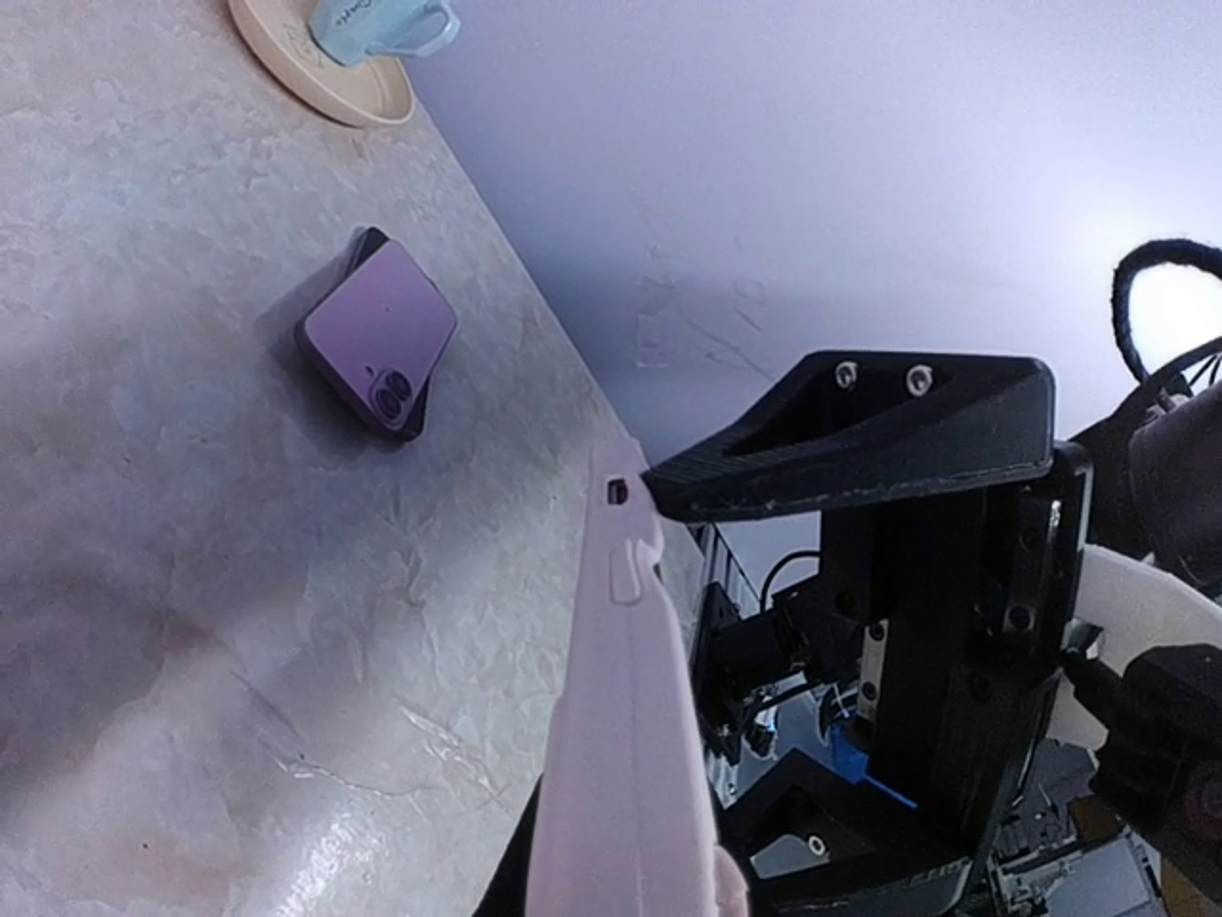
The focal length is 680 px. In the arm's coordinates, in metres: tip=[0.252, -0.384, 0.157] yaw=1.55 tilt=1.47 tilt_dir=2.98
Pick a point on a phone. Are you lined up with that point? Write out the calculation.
Phone: pixel (375, 339)
Spot straight below the gripper: (198, 876)
Offset right in the image ≈ -0.033 m (as if seen from straight overhead; perspective puts the point's pixel right of the landing spot)
Offset up in the image ≈ 0.252 m
Image right, in the arm's axes = (cos(yaw), sin(yaw)) = (cos(1.55), sin(1.55)) = (0.021, 1.000)
Image up, in the arm's axes = (-sin(yaw), cos(yaw)) = (-1.000, 0.021)
Move = offset right × image right + offset up × image up = -0.033 × (0.021, 1.000) + 0.252 × (-1.000, 0.021) = (-0.253, -0.028) m
Goal = tip + move = (0.252, -0.384) + (-0.253, -0.028) = (-0.001, -0.412) m
Distance to move = √((-0.253)² + (-0.028)²) = 0.255 m
Lined up (within 0.02 m)? 0.255 ≥ 0.02, so no
